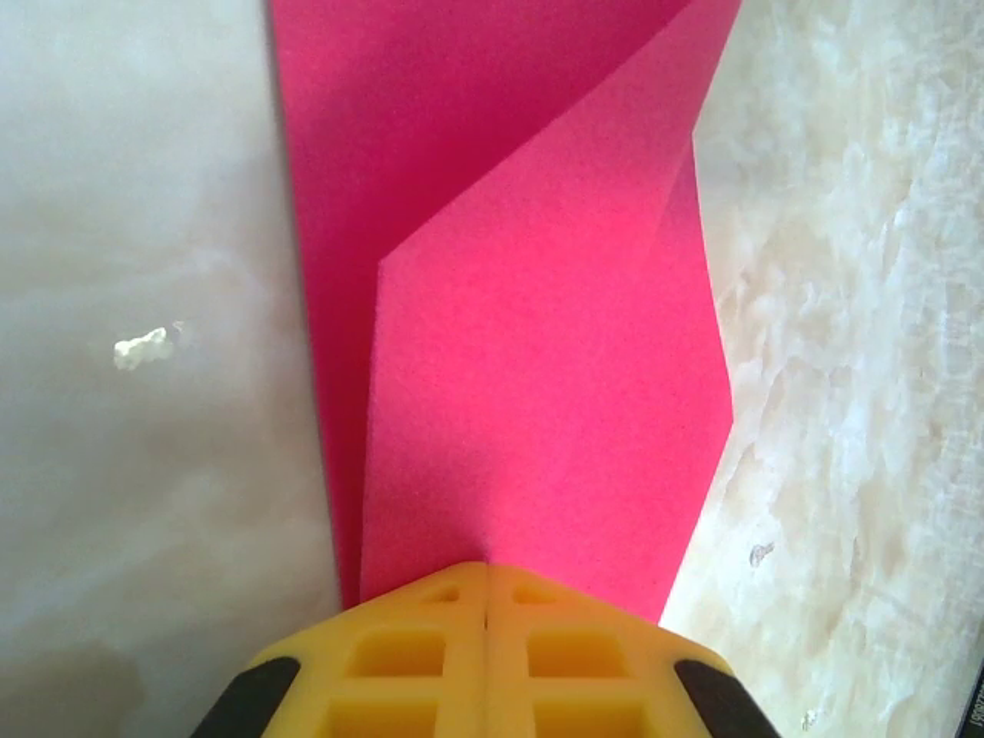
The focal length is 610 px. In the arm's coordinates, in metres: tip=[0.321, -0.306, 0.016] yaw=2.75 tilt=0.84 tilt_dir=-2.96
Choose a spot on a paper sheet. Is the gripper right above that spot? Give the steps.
Paper sheet: pixel (523, 308)
Spot straight below the gripper: (472, 588)
Error right in the picture ≈ 0.010 m
Error up in the picture ≈ 0.044 m
Picture right, in the arm's axes = (cos(yaw), sin(yaw)) = (cos(2.75), sin(2.75)) = (-0.924, 0.382)
Picture up, in the arm's axes = (-sin(yaw), cos(yaw)) = (-0.382, -0.924)
Move = error right · picture right + error up · picture up = 0.010 · (-0.924, 0.382) + 0.044 · (-0.382, -0.924) = (-0.026, -0.037) m
Goal = tip + move = (0.321, -0.306) + (-0.026, -0.037) = (0.295, -0.343) m
Distance to move = √((-0.026)² + (-0.037)²) = 0.045 m
Lined up (within 0.02 m)? 0.045 ≥ 0.02, so no
